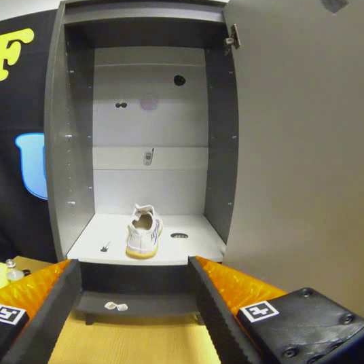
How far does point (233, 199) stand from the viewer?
0.48 m

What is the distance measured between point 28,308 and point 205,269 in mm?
107

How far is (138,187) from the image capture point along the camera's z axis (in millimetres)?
662

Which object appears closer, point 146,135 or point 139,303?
point 139,303

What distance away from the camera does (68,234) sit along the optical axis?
42.0 cm

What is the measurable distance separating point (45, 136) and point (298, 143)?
0.40 meters

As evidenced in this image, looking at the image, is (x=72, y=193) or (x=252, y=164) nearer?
(x=252, y=164)

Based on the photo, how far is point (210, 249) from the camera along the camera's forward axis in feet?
1.54

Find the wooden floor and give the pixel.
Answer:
[130,355]

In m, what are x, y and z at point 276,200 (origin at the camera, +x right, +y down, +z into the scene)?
(0.137, 0.032, 0.298)

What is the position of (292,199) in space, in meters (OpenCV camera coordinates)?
(0.144, 0.027, 0.263)

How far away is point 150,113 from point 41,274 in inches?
23.51

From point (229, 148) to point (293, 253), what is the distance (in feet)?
1.00

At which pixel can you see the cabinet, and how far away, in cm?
(68, 138), 41.8 cm

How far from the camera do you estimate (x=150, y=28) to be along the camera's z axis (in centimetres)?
38.9

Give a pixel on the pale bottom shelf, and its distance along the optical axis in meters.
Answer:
(110, 240), 0.491 meters

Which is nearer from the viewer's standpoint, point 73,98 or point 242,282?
point 242,282

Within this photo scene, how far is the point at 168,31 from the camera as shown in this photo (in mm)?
423

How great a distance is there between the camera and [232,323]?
78 mm

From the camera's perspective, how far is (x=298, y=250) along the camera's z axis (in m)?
0.24

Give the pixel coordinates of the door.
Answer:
(327, 145)
